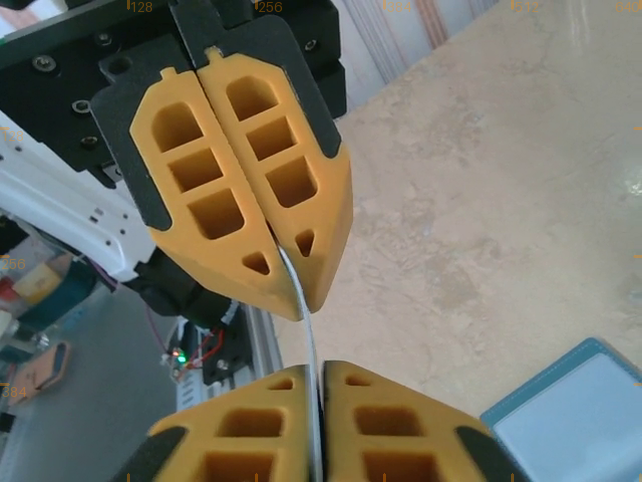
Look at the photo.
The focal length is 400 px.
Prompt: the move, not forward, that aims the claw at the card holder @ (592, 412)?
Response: Right: 18.1 centimeters / down: 14.9 centimeters.

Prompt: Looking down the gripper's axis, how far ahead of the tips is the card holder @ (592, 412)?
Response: About 11.6 centimeters.

